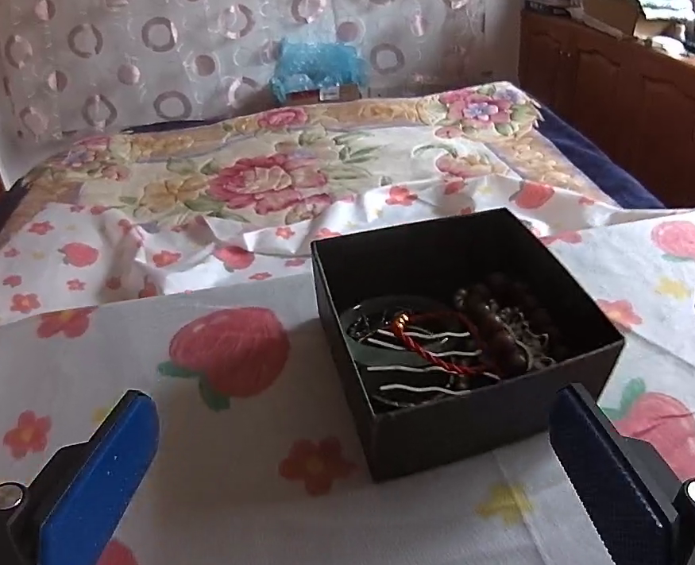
The distance between the lens and the spot at pixel column 357, row 67 is 6 feet.
The spot at pixel column 399, row 39 is at a depth of 6 feet.
The spot at pixel column 25, row 159 sits 6 feet from the camera.
